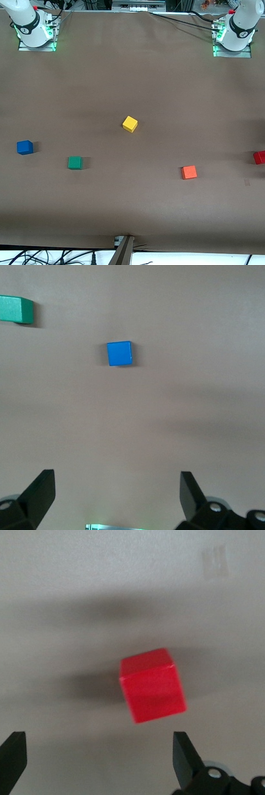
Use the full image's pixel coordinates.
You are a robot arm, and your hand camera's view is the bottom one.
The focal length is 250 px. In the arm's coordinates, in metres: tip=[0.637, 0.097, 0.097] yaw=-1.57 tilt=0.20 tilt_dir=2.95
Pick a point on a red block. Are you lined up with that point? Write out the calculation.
Red block: pixel (153, 685)
Going straight down, the gripper lands at: (109, 675)
Gap right in the picture ≈ 0.040 m
Gap up in the picture ≈ 0.011 m, ignoring height (the point only appears below the landing spot because of the viewpoint)
Picture right, in the arm's axes = (cos(yaw), sin(yaw)) = (cos(-1.57), sin(-1.57)) = (0.001, -1.000)
Picture up, in the arm's axes = (-sin(yaw), cos(yaw)) = (1.000, 0.001)
Move = gap right × picture right + gap up × picture up = 0.040 × (0.001, -1.000) + 0.011 × (1.000, 0.001) = (0.011, -0.040) m
Goal = tip + move = (0.637, 0.097) + (0.011, -0.040) = (0.648, 0.057) m
Length of the move = √(0.011² + (-0.040)²) = 0.041 m
Lined up (within 0.02 m)? 0.041 ≥ 0.02, so no
